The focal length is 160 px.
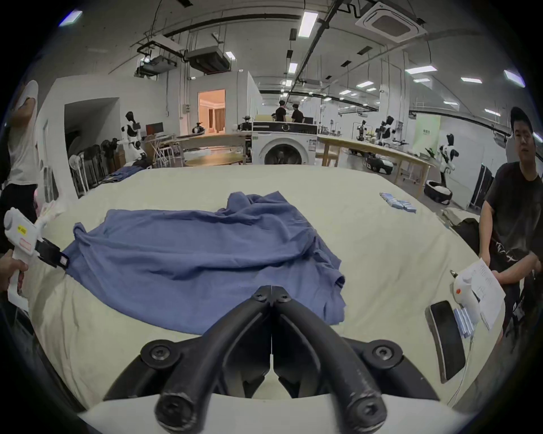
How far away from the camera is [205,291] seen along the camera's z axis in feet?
0.716

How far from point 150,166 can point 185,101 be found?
11.577 feet

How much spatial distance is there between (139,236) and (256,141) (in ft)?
4.104

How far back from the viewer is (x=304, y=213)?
43.7 centimetres

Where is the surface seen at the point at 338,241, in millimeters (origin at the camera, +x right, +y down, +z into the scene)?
(148, 55, 334)

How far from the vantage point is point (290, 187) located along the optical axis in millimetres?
603

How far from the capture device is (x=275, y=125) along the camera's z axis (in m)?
1.238

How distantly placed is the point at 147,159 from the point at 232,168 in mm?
3418

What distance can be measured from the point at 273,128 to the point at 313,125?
35.6cm

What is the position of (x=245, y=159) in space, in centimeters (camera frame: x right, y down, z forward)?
(-28.8, -62.8, 166.9)

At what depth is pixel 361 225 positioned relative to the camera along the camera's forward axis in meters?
0.393

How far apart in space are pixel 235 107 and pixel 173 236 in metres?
6.342

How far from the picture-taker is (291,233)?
0.336 m

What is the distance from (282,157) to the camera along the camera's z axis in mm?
1424

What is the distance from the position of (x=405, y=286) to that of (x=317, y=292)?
18.6cm

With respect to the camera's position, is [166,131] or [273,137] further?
[166,131]

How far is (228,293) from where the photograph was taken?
22.0cm

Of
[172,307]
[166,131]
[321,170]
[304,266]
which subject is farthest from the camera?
[166,131]

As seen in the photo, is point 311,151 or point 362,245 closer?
point 362,245

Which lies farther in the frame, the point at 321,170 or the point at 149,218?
the point at 321,170

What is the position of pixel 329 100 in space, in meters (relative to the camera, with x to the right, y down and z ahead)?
(2.813, -5.654, 6.109)

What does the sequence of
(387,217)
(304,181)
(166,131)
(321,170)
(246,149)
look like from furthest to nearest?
1. (166,131)
2. (246,149)
3. (321,170)
4. (304,181)
5. (387,217)

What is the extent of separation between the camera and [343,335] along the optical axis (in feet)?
0.534
